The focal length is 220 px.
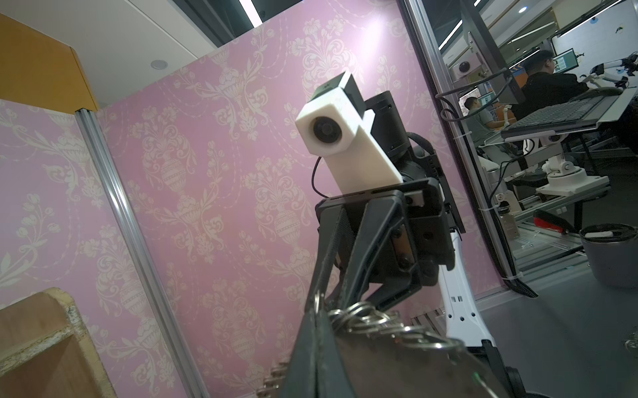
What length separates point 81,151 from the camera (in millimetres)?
660

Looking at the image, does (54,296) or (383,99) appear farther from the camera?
(54,296)

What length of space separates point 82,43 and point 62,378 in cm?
228.4

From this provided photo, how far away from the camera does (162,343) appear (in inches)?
27.48

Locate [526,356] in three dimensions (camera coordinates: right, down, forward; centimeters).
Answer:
(42.1, 30.3, 44.7)

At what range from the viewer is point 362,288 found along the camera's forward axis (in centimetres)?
12.3

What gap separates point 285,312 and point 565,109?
2.922ft

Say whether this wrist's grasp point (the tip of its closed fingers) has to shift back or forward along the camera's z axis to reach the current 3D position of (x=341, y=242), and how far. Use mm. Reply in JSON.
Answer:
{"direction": "forward", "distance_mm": 71}

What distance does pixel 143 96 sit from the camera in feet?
2.29

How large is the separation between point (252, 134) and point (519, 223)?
1075 millimetres

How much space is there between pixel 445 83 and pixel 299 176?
458 millimetres

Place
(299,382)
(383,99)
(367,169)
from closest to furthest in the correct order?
(299,382) < (367,169) < (383,99)

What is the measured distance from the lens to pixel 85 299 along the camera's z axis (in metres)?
0.56

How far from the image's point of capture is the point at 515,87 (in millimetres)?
406

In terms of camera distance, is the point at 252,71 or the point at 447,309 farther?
the point at 252,71

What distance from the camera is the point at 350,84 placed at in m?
0.15

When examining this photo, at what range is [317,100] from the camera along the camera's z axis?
0.482 feet

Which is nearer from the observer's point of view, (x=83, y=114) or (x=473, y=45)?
(x=473, y=45)

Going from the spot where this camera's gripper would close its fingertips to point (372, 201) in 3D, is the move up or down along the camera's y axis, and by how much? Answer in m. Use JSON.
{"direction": "up", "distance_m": 0.047}

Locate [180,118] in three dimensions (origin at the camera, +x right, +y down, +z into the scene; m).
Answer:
(-0.418, -0.223, 0.692)

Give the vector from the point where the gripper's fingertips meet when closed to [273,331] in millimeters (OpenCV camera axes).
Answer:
(-135, 356, 621)

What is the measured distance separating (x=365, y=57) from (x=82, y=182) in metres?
0.87

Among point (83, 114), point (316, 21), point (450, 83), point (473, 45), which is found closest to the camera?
point (473, 45)

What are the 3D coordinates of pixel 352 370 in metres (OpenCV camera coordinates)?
(0.013, 0.061, 0.083)

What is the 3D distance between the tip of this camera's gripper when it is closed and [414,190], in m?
0.11

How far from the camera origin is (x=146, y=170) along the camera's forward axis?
0.71 m

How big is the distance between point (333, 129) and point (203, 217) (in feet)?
2.23
